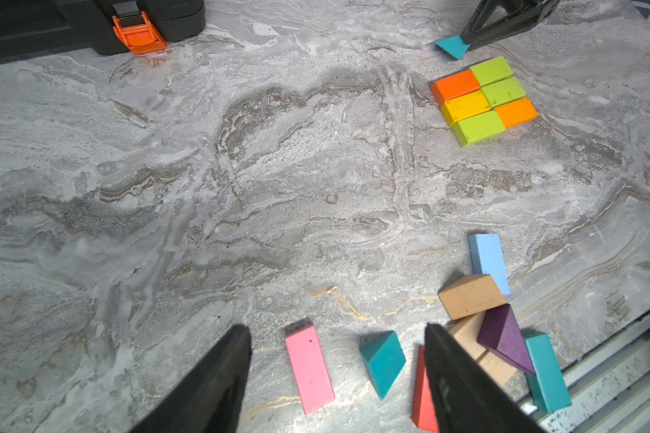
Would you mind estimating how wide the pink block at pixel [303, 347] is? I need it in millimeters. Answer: Roughly 28 millimeters.
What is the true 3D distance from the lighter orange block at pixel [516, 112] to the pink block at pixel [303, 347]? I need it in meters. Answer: Roughly 0.367 meters.
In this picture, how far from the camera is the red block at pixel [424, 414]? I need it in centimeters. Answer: Roughly 24.1 centimeters.
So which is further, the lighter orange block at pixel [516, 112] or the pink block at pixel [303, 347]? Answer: The lighter orange block.
